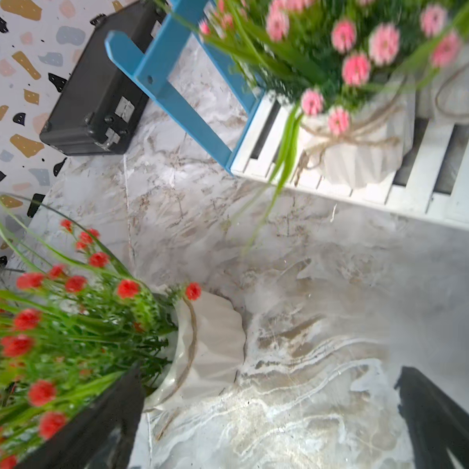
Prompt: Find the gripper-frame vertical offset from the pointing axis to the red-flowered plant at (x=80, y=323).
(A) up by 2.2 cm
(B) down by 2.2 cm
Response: (B)

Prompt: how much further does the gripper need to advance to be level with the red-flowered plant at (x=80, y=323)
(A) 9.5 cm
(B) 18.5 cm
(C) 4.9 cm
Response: (C)

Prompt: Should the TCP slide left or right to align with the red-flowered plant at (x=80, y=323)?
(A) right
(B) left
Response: (B)

